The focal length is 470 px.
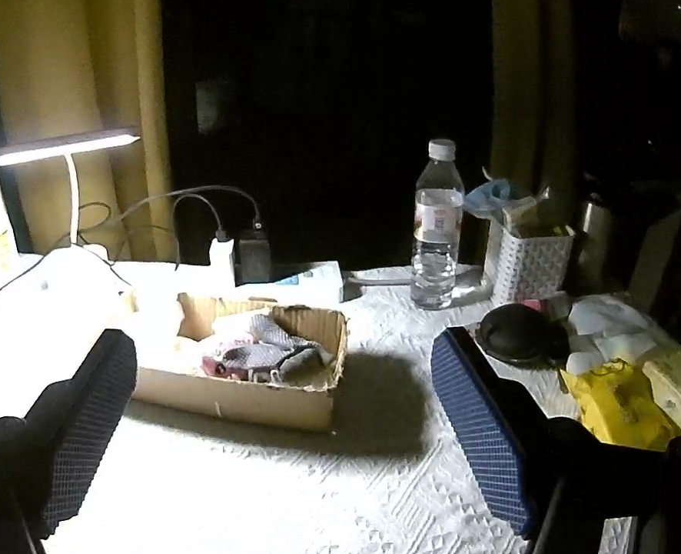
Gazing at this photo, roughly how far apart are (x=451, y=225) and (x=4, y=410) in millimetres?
570

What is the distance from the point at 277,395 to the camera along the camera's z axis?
42.3 centimetres

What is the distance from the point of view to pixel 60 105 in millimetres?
586

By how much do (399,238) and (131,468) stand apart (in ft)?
2.548

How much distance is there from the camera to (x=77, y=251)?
0.582 metres

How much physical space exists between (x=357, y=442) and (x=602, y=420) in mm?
241

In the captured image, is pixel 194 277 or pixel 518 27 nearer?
pixel 194 277

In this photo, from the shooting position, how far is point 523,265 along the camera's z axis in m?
0.591

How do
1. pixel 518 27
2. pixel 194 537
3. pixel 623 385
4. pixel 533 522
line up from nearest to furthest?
pixel 533 522 < pixel 194 537 < pixel 623 385 < pixel 518 27

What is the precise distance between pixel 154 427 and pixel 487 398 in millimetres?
424

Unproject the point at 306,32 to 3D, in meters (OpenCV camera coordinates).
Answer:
(-0.057, -0.452, 0.799)

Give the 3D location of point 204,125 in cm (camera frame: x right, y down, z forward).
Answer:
(-24.5, -27.0, 79.7)

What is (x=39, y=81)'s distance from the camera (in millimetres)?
550

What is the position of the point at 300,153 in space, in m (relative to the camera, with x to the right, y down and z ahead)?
(-0.077, -0.239, 0.897)

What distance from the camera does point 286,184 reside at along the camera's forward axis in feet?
2.990

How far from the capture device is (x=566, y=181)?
1.120 meters

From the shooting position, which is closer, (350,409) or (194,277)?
(350,409)

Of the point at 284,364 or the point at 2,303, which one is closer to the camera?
the point at 284,364

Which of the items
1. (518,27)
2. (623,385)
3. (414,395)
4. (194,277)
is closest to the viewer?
(623,385)

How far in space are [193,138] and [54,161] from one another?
10.22 inches

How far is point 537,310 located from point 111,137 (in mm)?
540

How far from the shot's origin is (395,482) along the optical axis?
1.335ft

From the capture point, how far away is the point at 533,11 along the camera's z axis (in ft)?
2.921
